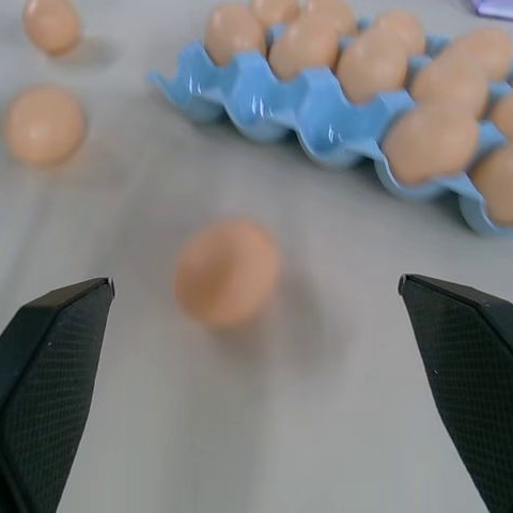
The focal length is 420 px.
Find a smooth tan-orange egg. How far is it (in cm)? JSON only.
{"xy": [45, 117], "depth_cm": 22.8}
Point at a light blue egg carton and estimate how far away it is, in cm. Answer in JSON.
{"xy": [327, 123], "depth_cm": 24.7}
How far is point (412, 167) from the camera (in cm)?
21.3
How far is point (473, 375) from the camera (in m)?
0.073
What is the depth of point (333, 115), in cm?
24.7
